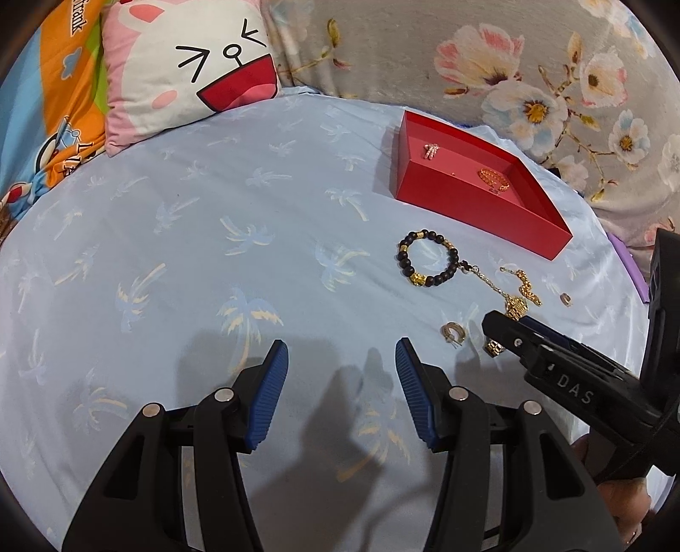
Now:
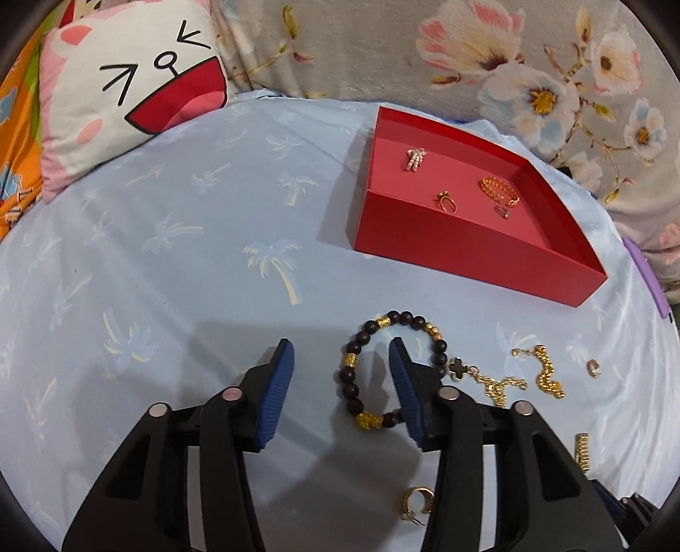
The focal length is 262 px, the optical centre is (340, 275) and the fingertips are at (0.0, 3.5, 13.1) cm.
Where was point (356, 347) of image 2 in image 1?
[406, 243]
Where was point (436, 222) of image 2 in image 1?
[452, 186]
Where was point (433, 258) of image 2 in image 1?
[448, 210]
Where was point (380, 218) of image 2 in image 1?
[415, 180]
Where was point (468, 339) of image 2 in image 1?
[471, 254]
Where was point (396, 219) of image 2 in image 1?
[425, 180]
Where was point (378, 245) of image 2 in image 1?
[413, 197]
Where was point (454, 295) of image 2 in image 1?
[461, 232]
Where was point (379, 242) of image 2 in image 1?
[413, 195]
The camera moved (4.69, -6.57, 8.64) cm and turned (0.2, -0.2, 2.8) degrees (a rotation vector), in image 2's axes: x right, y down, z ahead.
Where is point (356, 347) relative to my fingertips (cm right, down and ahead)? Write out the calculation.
Match in image 1: (406, 243)
Lens distortion: small
Without the rotation = (406, 243) rotated by (-0.2, 0.2, -2.8) degrees = (405, 241)
Parallax in y = 241 − 347 = -106 px
Pixels from centre = 241 − 275 = -34 px
Depth = (focal length × move down − pixels from centre × move ahead) ÷ parallax = (262 × (-6.57) − (-34) × 8.64) ÷ (-106) = (-1721.34 − (-293.76)) ÷ (-106) = -1427.58 ÷ (-106) = 13.5 cm
Right of the camera = (x − centre x) × depth ÷ focal length = (356 − 340) × 13.5 ÷ 262 = 0.8 cm
Down from the camera = (y − centre y) × depth ÷ focal length = (347 − 275) × 13.5 ÷ 262 = 3.7 cm
From the fingertips = (right, down, depth) − fingertips = (0.8, 3.7, 13.5) − (0.0, 3.5, 13.1) = (0.8, 0.2, 0.4) cm
Would the fingertips close on that exact spot? yes
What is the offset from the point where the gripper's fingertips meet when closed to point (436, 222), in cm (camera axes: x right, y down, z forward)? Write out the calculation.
Match in image 1: (452, 186)
Lens distortion: too large to triangulate
Depth by eye ≈ 15.0 cm
Right of the camera ≈ 5.9 cm
Down from the camera ≈ -3.2 cm
From the fingertips = (right, down, depth) − fingertips = (5.9, -3.2, 15.0) − (0.0, 3.5, 13.1) = (5.9, -6.7, 1.9) cm
Would the fingertips close on that exact spot? no
